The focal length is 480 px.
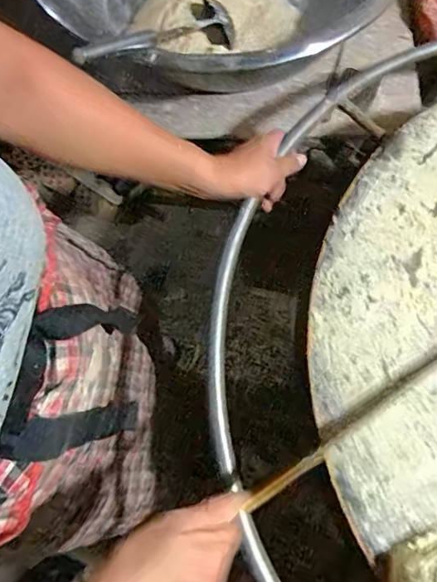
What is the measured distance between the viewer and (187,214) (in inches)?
54.41

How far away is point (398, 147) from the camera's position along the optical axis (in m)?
0.500

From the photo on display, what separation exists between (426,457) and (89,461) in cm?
36.9

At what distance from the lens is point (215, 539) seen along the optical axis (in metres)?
0.384

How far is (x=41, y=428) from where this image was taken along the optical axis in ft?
1.373

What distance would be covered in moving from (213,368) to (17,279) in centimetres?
25.1

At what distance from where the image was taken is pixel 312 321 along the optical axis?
0.469 meters

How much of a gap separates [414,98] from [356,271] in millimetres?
442

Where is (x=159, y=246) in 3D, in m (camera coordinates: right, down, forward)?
(-0.164, -0.134, 1.395)

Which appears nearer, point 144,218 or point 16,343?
point 16,343

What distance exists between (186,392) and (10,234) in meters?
1.014

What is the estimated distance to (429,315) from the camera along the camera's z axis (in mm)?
457

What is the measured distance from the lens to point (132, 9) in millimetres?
836

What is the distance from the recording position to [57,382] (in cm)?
41.2

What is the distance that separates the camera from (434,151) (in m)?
0.491

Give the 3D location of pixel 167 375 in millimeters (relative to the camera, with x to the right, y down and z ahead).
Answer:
(-122, 206, 1285)

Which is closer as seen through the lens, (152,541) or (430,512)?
(152,541)

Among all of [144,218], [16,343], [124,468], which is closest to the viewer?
[16,343]

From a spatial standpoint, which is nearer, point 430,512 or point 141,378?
point 430,512

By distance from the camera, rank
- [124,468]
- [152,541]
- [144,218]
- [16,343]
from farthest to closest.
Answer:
[144,218] → [124,468] → [152,541] → [16,343]

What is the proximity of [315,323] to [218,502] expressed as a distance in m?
0.174

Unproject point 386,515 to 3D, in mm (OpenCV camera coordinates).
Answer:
(145, 189, 429)

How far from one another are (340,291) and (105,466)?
38.0cm
